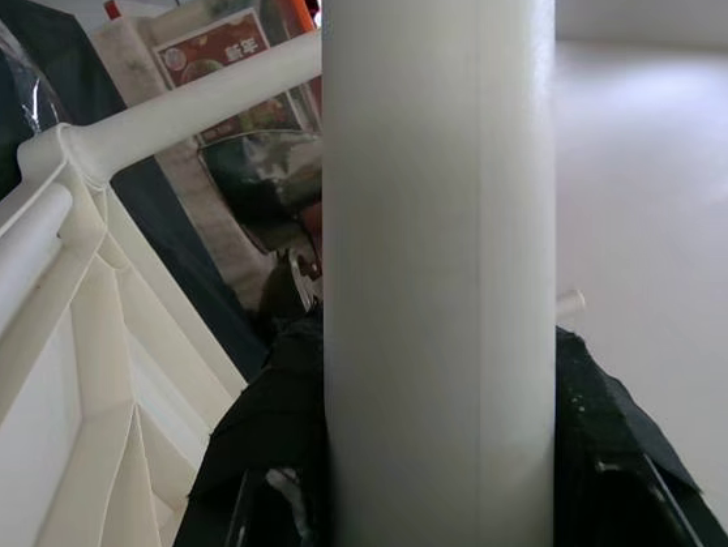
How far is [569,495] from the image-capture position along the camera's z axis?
6.0 cm

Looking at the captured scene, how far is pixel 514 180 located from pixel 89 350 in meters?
0.32

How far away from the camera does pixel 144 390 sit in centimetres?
34.4

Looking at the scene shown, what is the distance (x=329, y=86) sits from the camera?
6.5 cm

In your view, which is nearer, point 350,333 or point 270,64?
point 350,333

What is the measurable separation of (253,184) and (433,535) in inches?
36.46

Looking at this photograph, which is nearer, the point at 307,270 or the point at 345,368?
the point at 345,368

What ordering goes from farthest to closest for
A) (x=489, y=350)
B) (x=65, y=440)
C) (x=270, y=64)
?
1. (x=270, y=64)
2. (x=65, y=440)
3. (x=489, y=350)

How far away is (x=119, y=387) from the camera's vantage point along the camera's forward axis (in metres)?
0.32

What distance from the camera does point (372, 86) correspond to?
0.198 feet

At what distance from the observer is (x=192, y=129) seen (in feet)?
1.39

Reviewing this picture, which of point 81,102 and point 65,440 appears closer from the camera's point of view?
point 65,440

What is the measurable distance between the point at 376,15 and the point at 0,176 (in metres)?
0.33

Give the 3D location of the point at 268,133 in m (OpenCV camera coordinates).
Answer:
(-0.161, -0.237, 0.917)

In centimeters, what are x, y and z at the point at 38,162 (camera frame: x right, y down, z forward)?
(-21.0, -7.2, 35.3)

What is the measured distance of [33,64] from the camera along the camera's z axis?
42.5 centimetres

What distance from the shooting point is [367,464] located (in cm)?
6.2

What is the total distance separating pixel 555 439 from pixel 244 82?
41.2 cm

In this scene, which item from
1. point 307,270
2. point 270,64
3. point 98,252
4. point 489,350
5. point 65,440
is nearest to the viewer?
point 489,350

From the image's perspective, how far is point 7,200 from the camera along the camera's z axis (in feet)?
1.02

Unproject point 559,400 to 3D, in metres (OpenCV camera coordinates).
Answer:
(0.025, 0.016, 0.067)

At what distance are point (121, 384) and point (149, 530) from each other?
83 millimetres

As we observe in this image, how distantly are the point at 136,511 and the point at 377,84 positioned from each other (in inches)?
11.45
